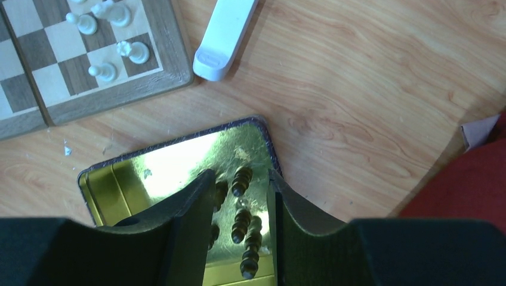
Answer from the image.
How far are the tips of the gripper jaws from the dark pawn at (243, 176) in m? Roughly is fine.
The dark pawn at (243, 176) lies roughly 0.09 meters from the fingertips.

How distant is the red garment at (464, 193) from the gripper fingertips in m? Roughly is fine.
Measured at the fingertips, my distance to the red garment is 0.20 meters.

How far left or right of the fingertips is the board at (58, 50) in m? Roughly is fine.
The horizontal offset in the image from the tool tip to the board at (58, 50) is 0.17 meters to the left.

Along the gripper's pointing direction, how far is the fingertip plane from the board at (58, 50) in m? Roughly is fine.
The forward distance from the fingertips along the tool axis to the board at (58, 50) is 0.13 meters.

